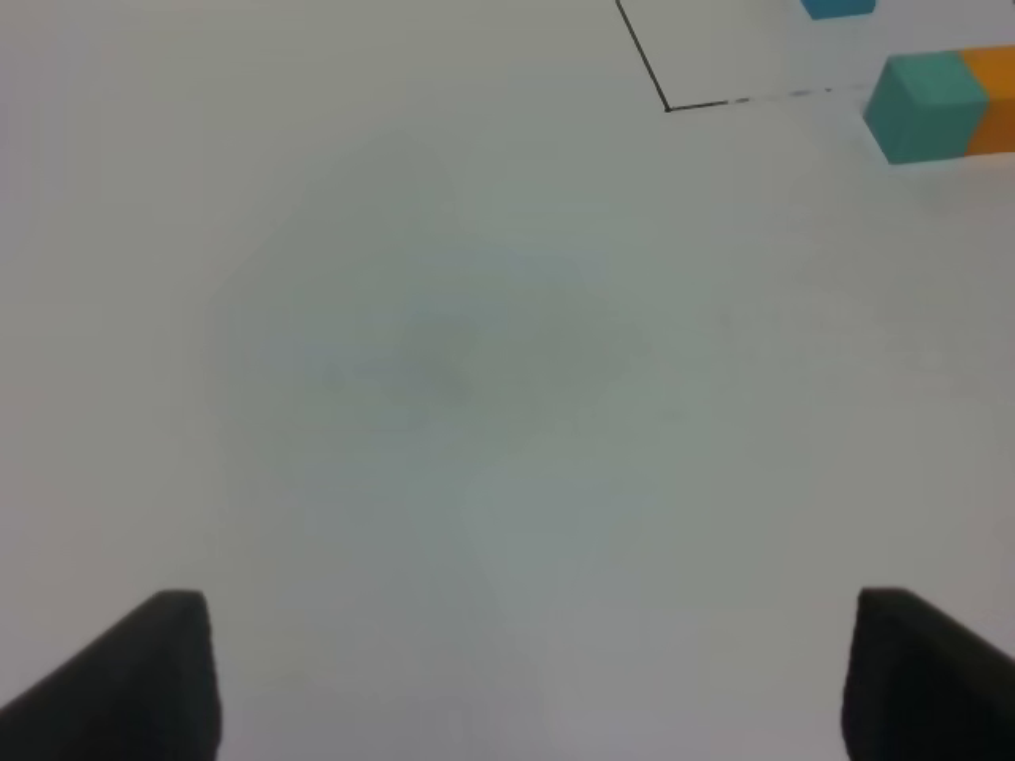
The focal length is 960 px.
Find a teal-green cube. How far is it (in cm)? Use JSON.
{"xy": [925, 111], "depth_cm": 50.7}
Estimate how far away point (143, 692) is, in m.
0.093
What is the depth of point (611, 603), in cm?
36.9
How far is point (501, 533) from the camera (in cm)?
38.2
